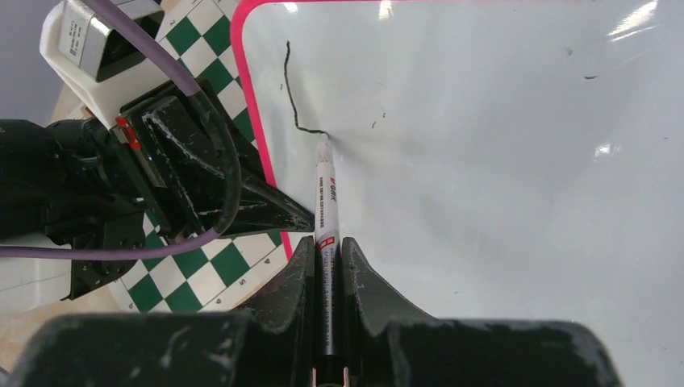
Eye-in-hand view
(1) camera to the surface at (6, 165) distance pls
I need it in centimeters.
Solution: 20.3 cm.
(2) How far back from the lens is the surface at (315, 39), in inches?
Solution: 6.5 in.
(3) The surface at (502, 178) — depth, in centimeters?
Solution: 18.4 cm.
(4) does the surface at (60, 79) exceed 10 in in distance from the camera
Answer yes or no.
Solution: Yes.
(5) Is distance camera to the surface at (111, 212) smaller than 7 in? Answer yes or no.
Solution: No.
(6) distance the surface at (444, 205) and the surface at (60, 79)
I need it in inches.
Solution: 21.3 in.
